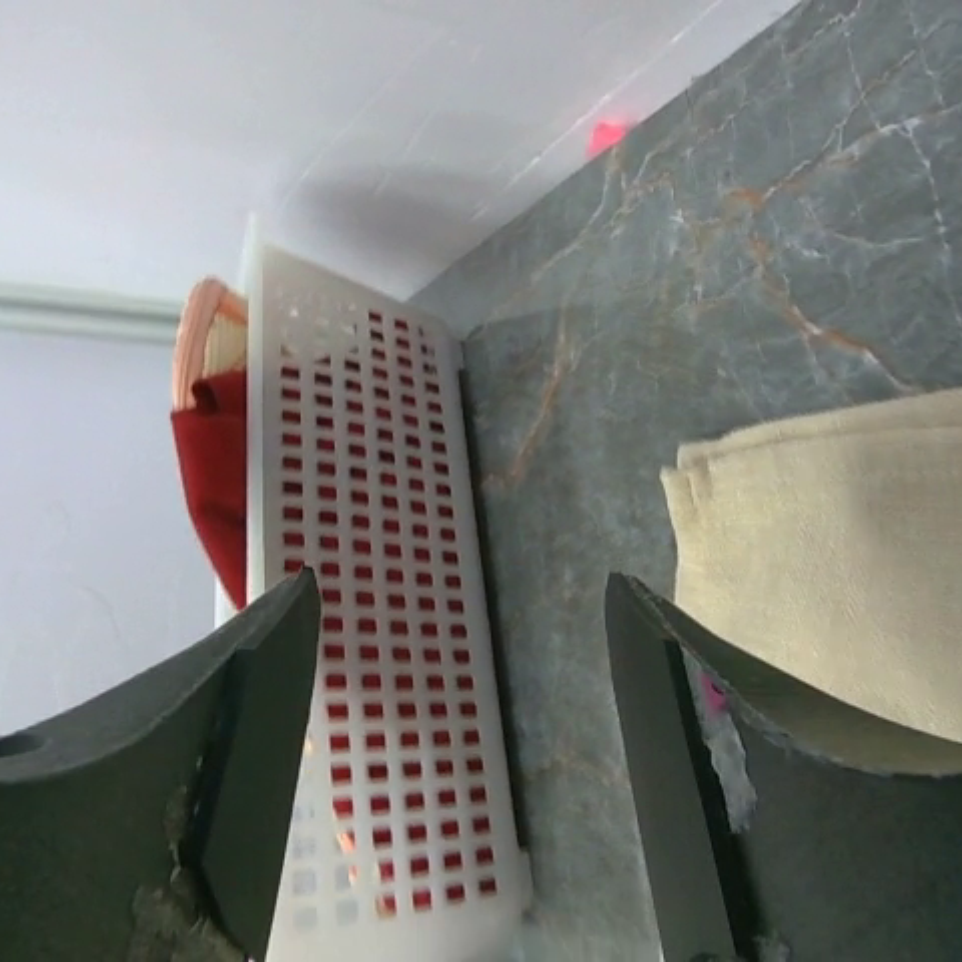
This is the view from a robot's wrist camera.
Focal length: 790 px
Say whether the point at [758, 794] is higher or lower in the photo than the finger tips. lower
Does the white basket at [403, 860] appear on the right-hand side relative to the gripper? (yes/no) no
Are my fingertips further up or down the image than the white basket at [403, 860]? up
